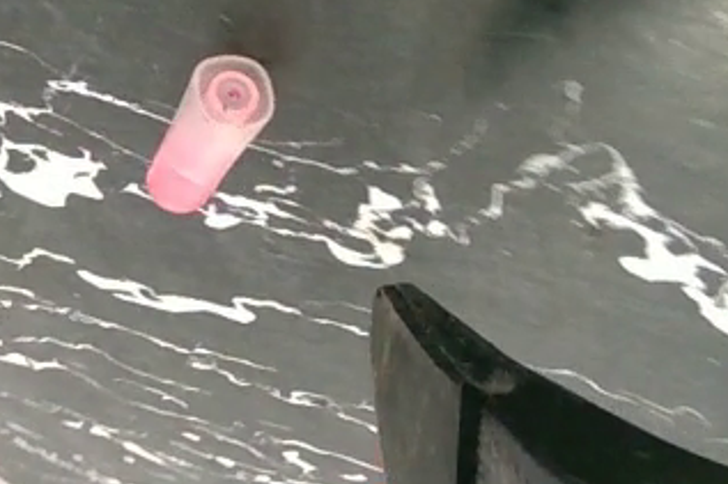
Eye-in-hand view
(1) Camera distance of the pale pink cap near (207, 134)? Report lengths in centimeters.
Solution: 16.0 cm
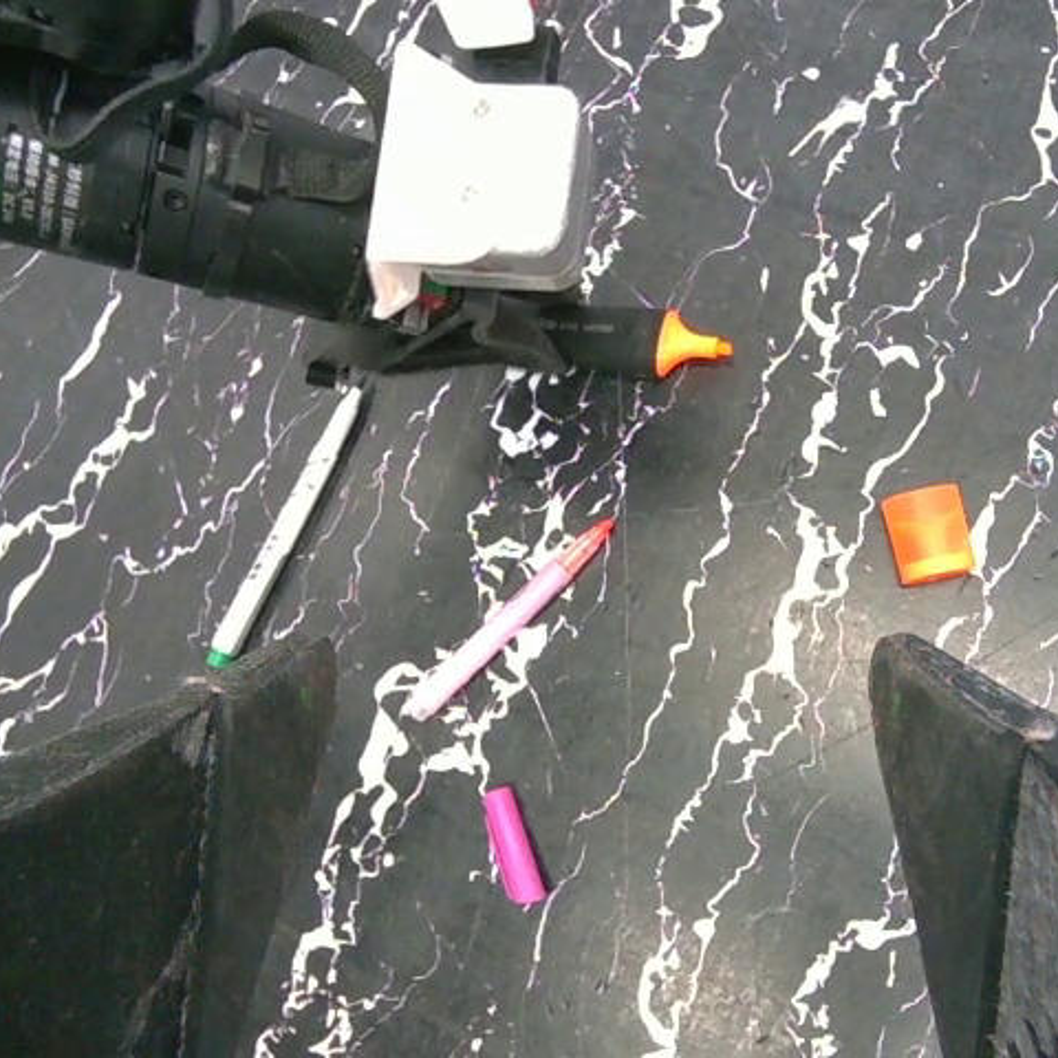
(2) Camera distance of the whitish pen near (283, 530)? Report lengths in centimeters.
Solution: 39.5 cm
